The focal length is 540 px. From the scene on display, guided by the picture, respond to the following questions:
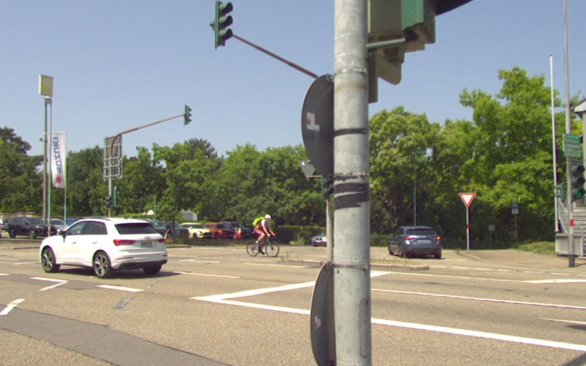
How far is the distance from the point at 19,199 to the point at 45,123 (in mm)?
23959

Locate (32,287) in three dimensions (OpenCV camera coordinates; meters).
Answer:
(-5.96, 2.32, 11.93)

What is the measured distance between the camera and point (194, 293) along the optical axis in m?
10.9

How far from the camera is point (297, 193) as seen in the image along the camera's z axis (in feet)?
162

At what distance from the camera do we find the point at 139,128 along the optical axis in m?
28.3

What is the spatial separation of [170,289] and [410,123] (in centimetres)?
5491

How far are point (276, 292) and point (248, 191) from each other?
119 feet

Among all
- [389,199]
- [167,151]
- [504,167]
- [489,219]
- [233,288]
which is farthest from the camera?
[489,219]

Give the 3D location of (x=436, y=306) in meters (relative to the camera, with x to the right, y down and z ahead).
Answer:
(2.37, 2.01, 9.10)

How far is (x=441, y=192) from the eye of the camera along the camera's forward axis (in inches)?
2737

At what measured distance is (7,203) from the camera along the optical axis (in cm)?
6547

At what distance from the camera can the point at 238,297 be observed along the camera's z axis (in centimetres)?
1044

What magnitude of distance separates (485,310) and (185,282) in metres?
7.05

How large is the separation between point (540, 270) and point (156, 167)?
3099 cm

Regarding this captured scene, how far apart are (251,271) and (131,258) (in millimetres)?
4124

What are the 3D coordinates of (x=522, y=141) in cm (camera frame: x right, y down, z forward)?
(1613, -278, 3968)

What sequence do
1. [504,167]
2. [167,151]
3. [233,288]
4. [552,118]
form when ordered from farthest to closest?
1. [167,151]
2. [552,118]
3. [504,167]
4. [233,288]

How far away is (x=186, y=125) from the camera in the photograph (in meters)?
26.6

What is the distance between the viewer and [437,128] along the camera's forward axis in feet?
230

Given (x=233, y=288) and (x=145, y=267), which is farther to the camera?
(x=145, y=267)

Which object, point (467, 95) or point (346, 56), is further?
point (467, 95)

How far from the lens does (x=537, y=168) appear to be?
31.6m

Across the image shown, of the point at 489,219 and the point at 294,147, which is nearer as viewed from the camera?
the point at 294,147
